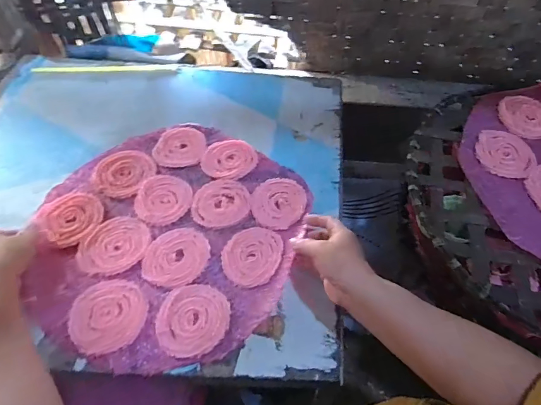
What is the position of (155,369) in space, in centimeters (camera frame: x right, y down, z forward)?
(-11.7, 17.4, 45.5)

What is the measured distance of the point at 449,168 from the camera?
46.1 centimetres

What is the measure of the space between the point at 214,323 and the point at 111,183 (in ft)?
0.872

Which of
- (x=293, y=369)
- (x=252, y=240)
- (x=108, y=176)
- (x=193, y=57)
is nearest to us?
(x=293, y=369)

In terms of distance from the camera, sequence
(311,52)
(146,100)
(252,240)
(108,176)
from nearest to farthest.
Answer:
(252,240), (108,176), (146,100), (311,52)

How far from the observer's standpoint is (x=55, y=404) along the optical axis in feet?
1.311

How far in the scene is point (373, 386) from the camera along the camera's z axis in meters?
0.634

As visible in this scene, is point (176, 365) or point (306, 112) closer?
point (176, 365)

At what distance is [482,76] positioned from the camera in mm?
860

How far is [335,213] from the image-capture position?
0.533 m

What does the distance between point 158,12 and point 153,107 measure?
50.7 centimetres

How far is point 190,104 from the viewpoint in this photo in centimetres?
68.9

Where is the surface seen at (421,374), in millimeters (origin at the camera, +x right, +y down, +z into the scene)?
(151, 168, 378)

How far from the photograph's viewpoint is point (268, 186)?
568mm

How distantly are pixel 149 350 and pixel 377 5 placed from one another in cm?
74.3

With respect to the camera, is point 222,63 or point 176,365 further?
point 222,63

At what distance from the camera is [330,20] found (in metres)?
0.824

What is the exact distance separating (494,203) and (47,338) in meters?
0.524

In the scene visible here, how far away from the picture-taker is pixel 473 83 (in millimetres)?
880

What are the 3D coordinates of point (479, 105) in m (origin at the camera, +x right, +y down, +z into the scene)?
(0.297, -0.137, 0.495)

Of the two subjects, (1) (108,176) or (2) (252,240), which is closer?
(2) (252,240)

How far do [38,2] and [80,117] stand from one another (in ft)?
1.434

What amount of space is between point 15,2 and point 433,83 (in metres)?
0.981
